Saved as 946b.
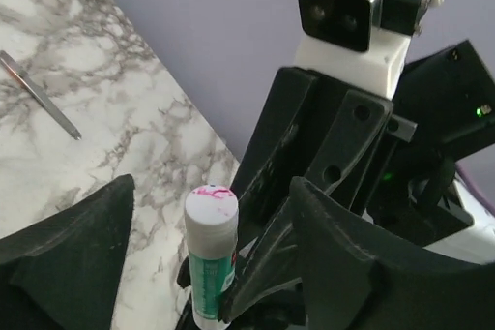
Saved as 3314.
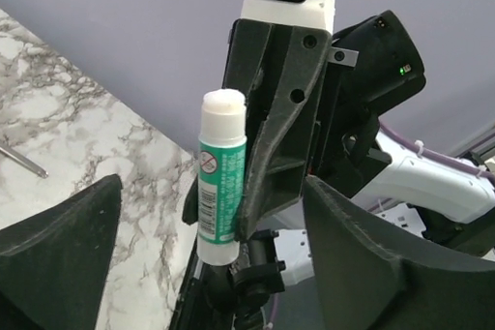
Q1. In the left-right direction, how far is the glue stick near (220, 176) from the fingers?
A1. 4 mm to the right

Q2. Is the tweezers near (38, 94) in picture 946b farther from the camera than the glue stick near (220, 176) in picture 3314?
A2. yes

